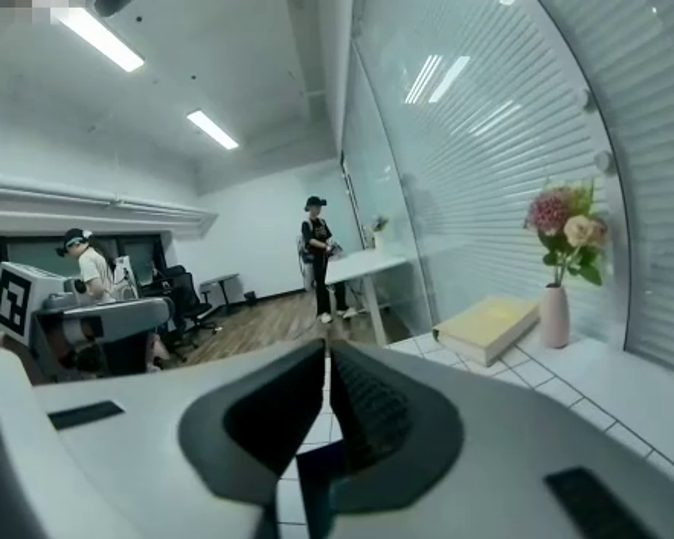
Operator: Tell me if the flat yellow box near column 494, row 323 is farther away than the point at column 227, row 184.
[a] Yes [b] No
Robot: [b] No
Operator: What's the depth to the point at column 417, row 160?
[a] 0.57 m [b] 1.66 m [c] 0.98 m
Robot: [c] 0.98 m
Operator: If I'm looking through this camera, how far away is the point at column 302, row 299?
[a] 7.30 m [b] 2.66 m [c] 4.40 m [d] 12.09 m
Robot: [c] 4.40 m
Operator: does the camera sit more than 5 m from the point at column 362, row 326
[a] No [b] Yes
Robot: [a] No
Operator: Give the depth of the point at column 206, row 107 relative to the camera.
[a] 2.69 m [b] 1.58 m [c] 0.93 m [d] 4.59 m
Robot: [a] 2.69 m
Operator: distance camera the point at column 179, row 256
[a] 3.72 m [b] 2.11 m [c] 6.55 m
Robot: [a] 3.72 m
Operator: Estimate the distance from the camera to the point at column 141, row 177.
[a] 1.96 m [b] 2.82 m [c] 4.06 m
Robot: [b] 2.82 m
